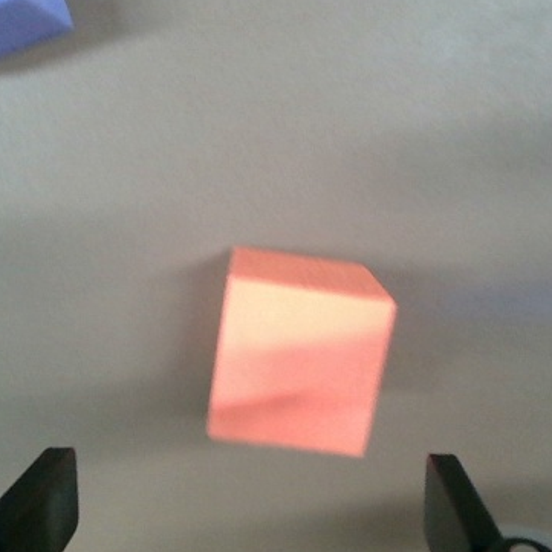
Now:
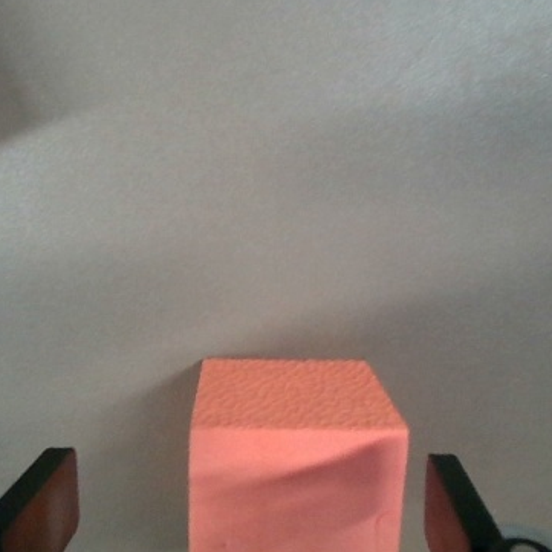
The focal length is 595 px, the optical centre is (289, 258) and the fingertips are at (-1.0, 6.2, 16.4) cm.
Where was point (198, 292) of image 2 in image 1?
[236, 191]
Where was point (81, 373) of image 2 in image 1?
[133, 245]
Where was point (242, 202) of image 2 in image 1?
[283, 122]
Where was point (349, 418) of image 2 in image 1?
[350, 290]
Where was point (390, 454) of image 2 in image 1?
[378, 319]
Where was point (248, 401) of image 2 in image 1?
[272, 272]
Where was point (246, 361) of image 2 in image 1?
[269, 251]
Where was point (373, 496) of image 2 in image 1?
[361, 350]
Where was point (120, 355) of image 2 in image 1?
[166, 234]
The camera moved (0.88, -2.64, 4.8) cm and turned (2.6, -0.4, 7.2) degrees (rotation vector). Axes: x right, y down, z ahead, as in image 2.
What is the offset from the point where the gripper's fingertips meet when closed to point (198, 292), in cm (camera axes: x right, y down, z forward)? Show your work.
Same point in image 1: (236, 191)
Lens distortion: small
Corrected for the turn = (236, 191) rotated by (-2.6, 0.4, -7.2) degrees = (234, 225)
Disparity in y = 225 − 292 = -67 px
Pixels from centre = 225 − 258 = -33 px
Depth = (focal length × move down − pixels from centre × move ahead) ÷ disparity = (595 × (-2.64) − (-33) × 4.8) ÷ (-67) = (-1570.8 − (-158.4)) ÷ (-67) = -1412.4 ÷ (-67) = 21.1 cm
Right of the camera = (x − centre x) × depth ÷ focal length = (198 − 289) × 21.1 ÷ 595 = -3.2 cm
Down from the camera = (y − centre y) × depth ÷ focal length = (292 − 258) × 21.1 ÷ 595 = 1.2 cm
From the fingertips = (right, down, depth) − fingertips = (-3.2, 1.2, 21.1) − (-1.0, 6.2, 16.4) = (-2.2, -5.0, 4.7) cm
Between the fingers? no
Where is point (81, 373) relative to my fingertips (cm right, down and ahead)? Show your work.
Same point in image 1: (133, 245)
Lens distortion: small
Corrected for the turn = (133, 245) rotated by (-2.6, 0.4, -7.2) degrees = (139, 291)
Disparity in y = 291 − 373 = -82 px
Pixels from centre = 291 − 258 = 33 px
Depth = (focal length × move down − pixels from centre × move ahead) ÷ disparity = (595 × (-2.64) − 33 × 4.8) ÷ (-82) = (-1570.8 − 158.4) ÷ (-82) = -1729.2 ÷ (-82) = 21.1 cm
Right of the camera = (x − centre x) × depth ÷ focal length = (81 − 289) × 21.1 ÷ 595 = -7.4 cm
Down from the camera = (y − centre y) × depth ÷ focal length = (373 − 258) × 21.1 ÷ 595 = 4.1 cm
From the fingertips = (right, down, depth) − fingertips = (-7.4, 4.1, 21.1) − (-1.0, 6.2, 16.4) = (-6.4, -2.1, 4.7) cm
Between the fingers? no
